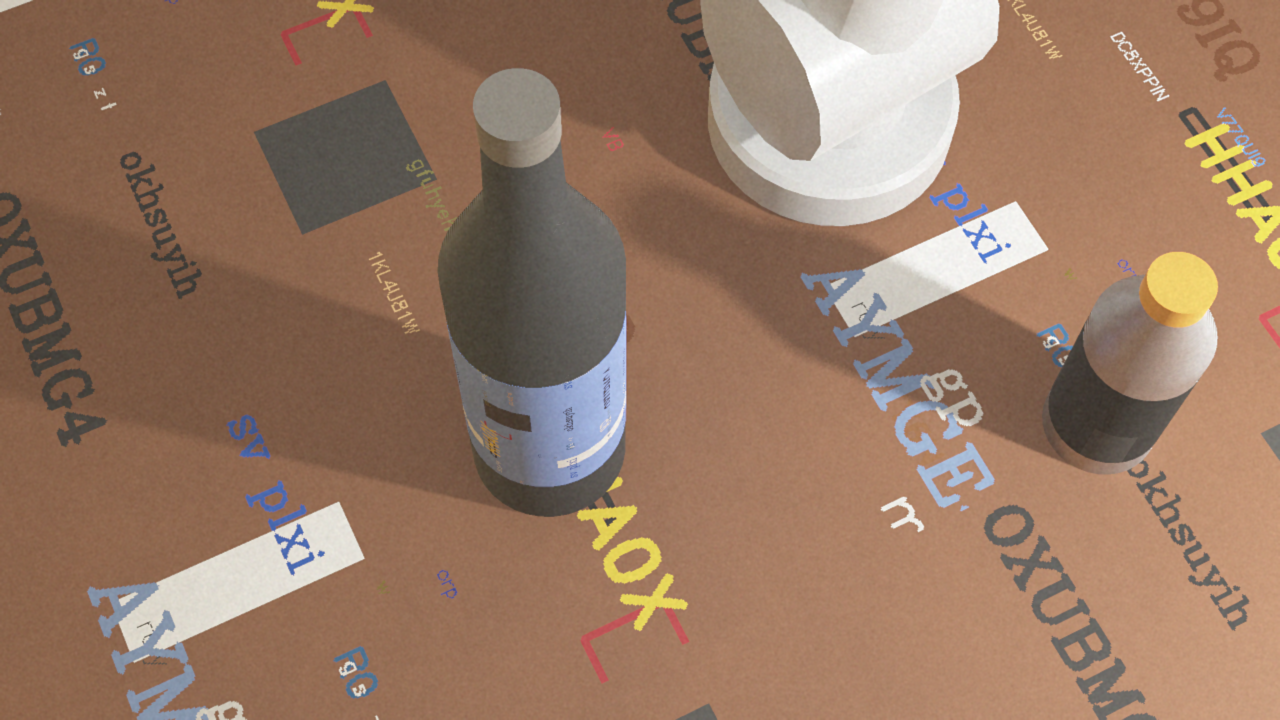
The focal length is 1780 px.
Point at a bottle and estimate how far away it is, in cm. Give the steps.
Pixel: (1133, 365)
Endpoints: (1083, 326), (1187, 396)
Apparent size = √((1187 − 1083)² + (396 − 326)²) = 125 px
Actual size ≈ 5.6 cm
Depth = focal length × actual size / apparent size = 1780 × 5.6 / 125 = 79.7 cm
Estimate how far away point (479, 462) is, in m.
0.851
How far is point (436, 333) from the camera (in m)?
0.911
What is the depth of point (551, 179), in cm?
63.9
